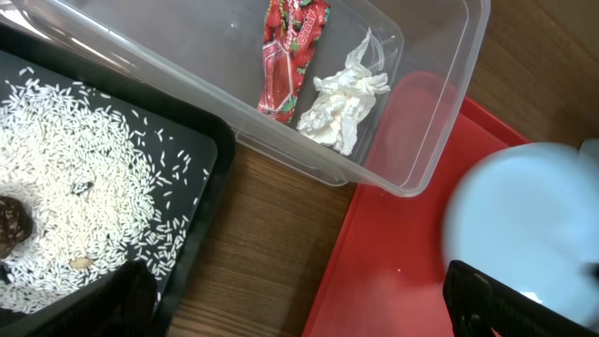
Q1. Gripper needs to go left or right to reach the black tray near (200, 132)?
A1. left

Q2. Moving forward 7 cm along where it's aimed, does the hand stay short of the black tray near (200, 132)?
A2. Yep

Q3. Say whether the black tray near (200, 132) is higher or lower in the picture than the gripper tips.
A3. Higher

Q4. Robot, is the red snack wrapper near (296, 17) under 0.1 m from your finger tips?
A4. Nope

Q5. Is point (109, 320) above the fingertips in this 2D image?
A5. Nope

